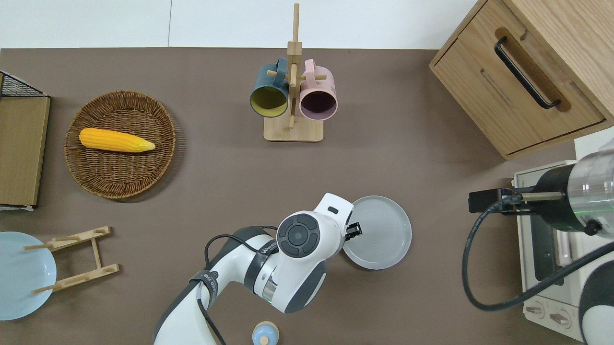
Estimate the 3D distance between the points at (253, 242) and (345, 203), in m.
0.197
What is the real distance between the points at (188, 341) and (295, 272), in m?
0.178
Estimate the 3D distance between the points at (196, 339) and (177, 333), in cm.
2.6
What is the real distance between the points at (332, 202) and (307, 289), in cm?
18.7
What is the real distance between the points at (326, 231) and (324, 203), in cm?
13.3
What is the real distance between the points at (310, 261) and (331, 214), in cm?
14.8
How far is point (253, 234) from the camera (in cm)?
59.3
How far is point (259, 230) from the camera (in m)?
0.610
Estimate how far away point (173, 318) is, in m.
0.444
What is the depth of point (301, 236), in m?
0.514
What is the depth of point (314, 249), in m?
0.509
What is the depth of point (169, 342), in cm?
40.9
